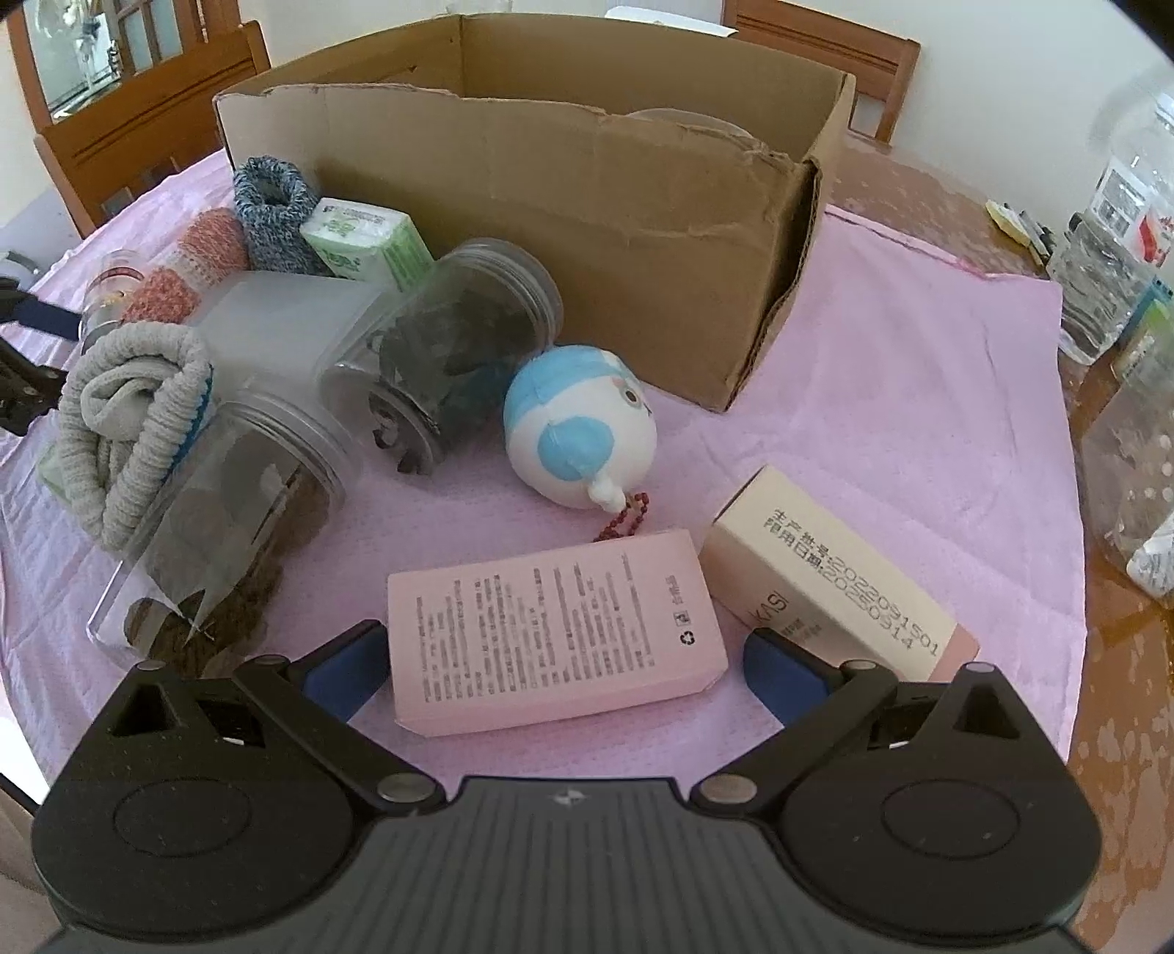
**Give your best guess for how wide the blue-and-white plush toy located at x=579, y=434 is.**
4.4 cm

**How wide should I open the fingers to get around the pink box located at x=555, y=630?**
4.2 cm

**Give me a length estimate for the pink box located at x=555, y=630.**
7.9 cm

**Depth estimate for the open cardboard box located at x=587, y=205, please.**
15.1 cm

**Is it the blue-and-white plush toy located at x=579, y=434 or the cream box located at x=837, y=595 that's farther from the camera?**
The blue-and-white plush toy

